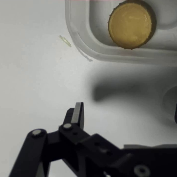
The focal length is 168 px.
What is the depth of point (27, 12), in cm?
16.4
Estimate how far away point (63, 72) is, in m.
0.178
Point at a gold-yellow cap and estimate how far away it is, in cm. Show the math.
Pixel: (130, 25)
Opposite edges: (108, 24), (156, 24)
Apparent size = 156 - 108 = 48 px
Actual size ~ 3.9 cm
Distance = focal length * actual size / apparent size = 168 * 3.9 / 48 = 13.6 cm
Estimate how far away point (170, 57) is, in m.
0.156
